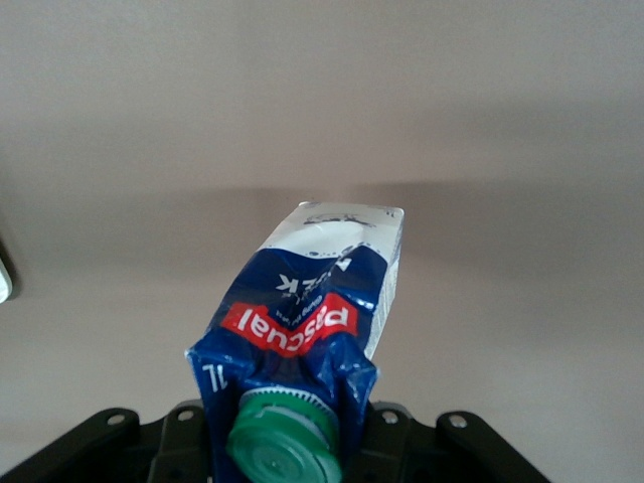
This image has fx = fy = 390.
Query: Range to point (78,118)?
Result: The depth is 0.373 m.
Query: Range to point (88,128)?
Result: The depth is 0.377 m.
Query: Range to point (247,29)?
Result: The depth is 0.331 m.
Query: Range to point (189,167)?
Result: The depth is 0.389 m.
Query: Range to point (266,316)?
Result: The depth is 0.127 m.
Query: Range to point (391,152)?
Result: The depth is 0.371 m.
